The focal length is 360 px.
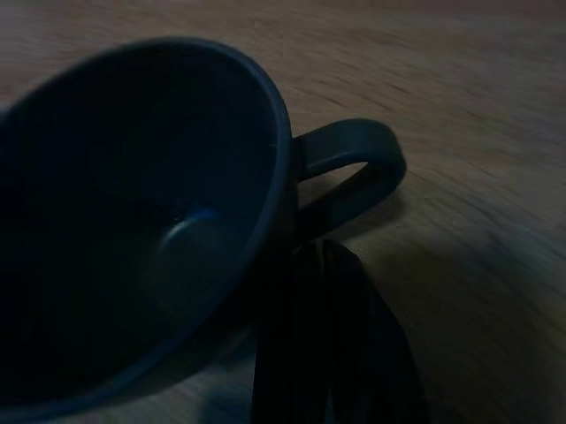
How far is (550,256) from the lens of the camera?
11.9cm

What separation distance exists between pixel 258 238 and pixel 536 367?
0.099 meters

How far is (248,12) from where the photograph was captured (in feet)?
0.691

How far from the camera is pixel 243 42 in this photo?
7.82 inches

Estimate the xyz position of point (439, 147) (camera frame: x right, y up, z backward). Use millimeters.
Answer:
(64, 25, -145)

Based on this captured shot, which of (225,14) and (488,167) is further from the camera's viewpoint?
(225,14)

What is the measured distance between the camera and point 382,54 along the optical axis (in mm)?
176

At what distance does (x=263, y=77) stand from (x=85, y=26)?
215mm

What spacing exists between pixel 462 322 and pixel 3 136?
0.489 ft

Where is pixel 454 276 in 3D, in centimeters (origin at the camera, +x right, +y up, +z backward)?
(5.8, -2.3, -12.1)

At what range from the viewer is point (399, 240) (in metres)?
0.129

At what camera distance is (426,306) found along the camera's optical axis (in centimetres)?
11.8

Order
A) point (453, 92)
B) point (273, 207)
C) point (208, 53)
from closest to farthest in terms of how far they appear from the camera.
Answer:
point (273, 207) < point (208, 53) < point (453, 92)

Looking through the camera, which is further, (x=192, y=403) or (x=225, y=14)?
(x=225, y=14)

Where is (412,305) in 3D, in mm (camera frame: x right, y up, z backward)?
(43, -32, -119)

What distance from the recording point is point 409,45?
0.579ft

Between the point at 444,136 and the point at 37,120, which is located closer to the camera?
the point at 37,120

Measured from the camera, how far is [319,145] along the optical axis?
0.094m

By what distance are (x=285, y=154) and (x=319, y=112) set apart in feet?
0.315

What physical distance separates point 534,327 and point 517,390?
20 mm

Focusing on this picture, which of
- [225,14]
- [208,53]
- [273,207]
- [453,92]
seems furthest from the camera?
[225,14]

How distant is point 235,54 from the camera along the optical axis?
8.6 centimetres

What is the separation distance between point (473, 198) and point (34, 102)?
149 millimetres
